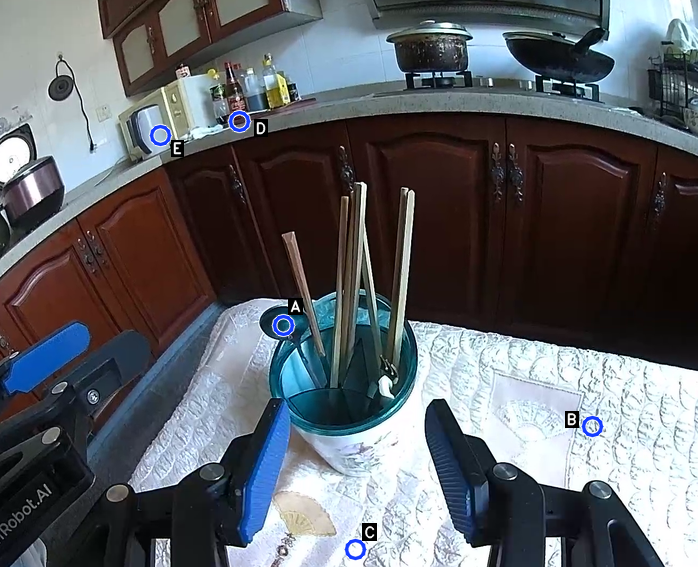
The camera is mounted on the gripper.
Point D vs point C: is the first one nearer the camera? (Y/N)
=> N.
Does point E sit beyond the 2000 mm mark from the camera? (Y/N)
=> N.
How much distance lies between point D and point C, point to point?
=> Around 1313 mm.
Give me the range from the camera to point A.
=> Around 256 mm.
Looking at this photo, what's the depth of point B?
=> Around 249 mm.
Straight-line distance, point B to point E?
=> Around 1609 mm.
